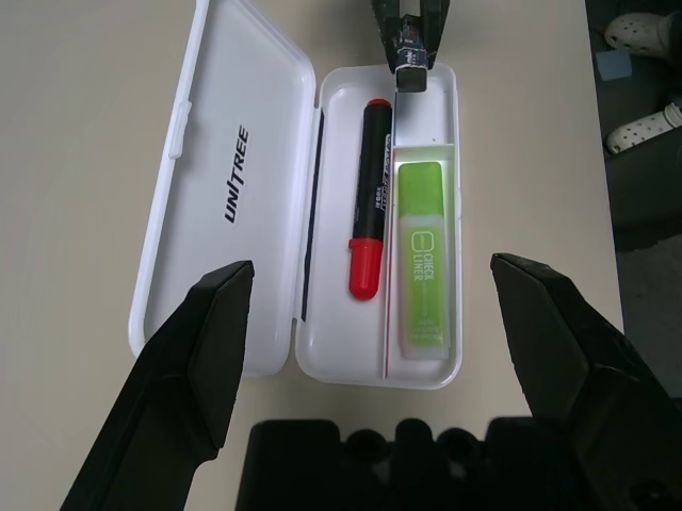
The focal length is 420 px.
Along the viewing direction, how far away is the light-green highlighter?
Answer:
222 millimetres
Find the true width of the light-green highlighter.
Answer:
25 millimetres
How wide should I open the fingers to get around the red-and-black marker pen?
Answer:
18 millimetres
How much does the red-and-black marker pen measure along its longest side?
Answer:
125 millimetres
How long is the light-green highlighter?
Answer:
112 millimetres
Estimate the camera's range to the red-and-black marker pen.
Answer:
233 millimetres
